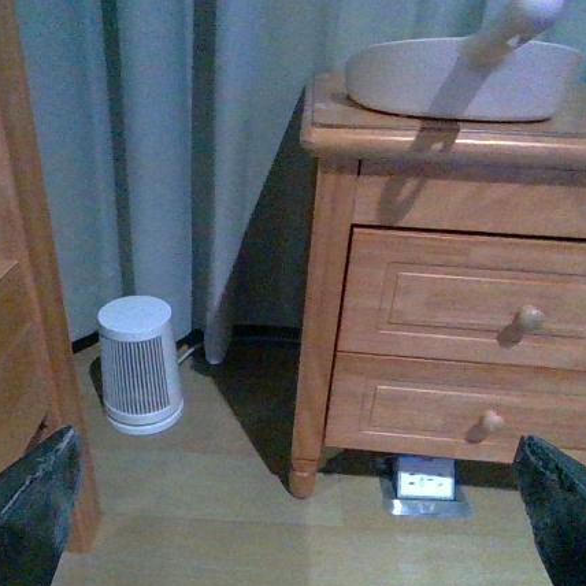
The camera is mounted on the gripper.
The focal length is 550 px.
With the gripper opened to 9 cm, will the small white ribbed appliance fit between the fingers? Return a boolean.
False
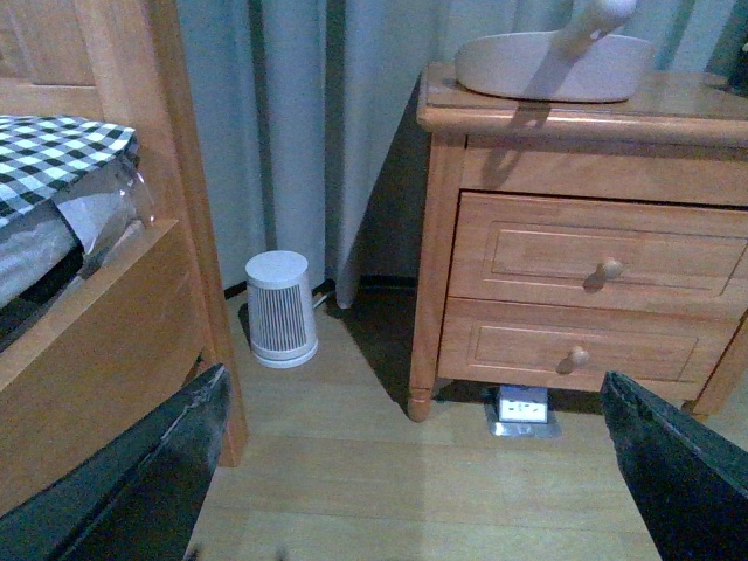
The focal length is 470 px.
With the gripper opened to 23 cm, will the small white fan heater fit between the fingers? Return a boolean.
True
